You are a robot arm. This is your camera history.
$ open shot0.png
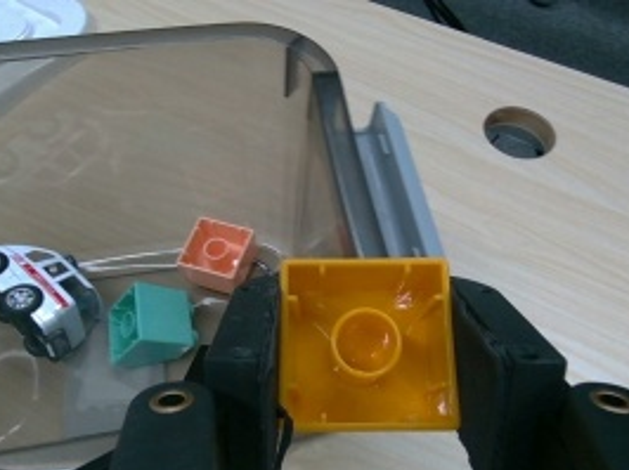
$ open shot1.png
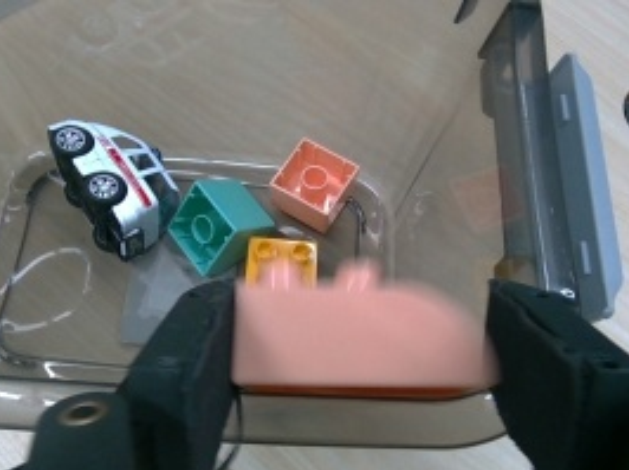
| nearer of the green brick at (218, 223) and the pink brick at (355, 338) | The pink brick |
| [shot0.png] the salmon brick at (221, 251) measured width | 4 cm |
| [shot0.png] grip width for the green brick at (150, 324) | 4 cm |
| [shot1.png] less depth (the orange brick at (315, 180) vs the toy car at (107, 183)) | The toy car |
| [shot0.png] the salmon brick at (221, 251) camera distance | 28 cm |
